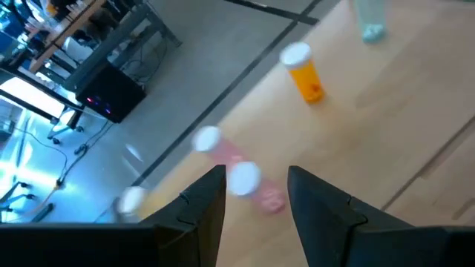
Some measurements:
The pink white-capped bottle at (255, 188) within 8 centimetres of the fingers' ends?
Yes
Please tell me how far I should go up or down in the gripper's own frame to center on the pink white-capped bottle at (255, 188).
Down by 3.6 centimetres
